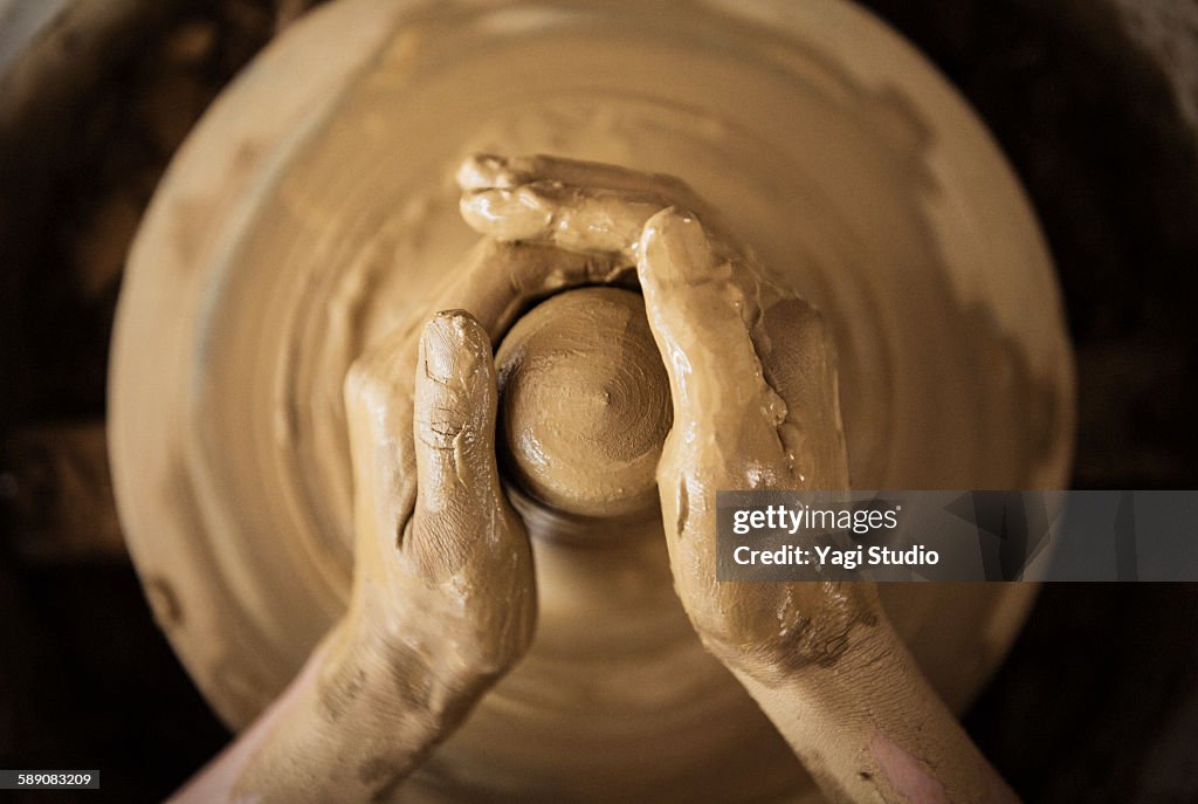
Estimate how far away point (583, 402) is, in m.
0.416
